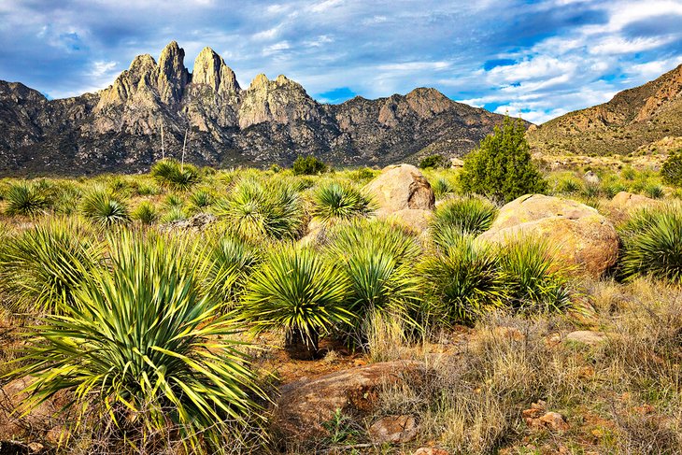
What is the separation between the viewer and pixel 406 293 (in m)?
6.28

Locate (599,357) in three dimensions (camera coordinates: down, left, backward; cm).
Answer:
(150, -299, -449)

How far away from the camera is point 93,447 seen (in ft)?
8.68

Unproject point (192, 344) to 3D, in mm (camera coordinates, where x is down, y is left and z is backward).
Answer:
(926, 1174, -3076)

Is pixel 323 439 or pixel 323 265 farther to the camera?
pixel 323 265

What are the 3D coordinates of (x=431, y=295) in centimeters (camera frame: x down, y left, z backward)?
(114, -151, -648)

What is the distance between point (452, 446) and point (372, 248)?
360cm

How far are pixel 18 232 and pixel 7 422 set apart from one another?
225 inches

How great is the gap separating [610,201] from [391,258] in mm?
17000

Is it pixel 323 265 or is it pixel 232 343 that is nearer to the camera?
pixel 232 343

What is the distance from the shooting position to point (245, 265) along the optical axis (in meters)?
7.04

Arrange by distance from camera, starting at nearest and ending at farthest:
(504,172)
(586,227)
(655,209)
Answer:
(586,227), (655,209), (504,172)

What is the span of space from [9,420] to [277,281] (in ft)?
9.51

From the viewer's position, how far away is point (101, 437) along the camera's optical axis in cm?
273

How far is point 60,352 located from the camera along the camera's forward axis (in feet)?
9.12

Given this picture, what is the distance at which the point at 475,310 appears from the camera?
6137 mm

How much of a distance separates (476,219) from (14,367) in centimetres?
1041

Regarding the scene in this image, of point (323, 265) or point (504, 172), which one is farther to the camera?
point (504, 172)

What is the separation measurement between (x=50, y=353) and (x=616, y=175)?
1589 inches

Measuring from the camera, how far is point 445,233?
9461mm

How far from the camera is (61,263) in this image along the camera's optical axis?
5488 millimetres

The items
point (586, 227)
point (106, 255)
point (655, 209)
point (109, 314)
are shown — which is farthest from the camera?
point (655, 209)

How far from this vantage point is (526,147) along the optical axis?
53.9ft
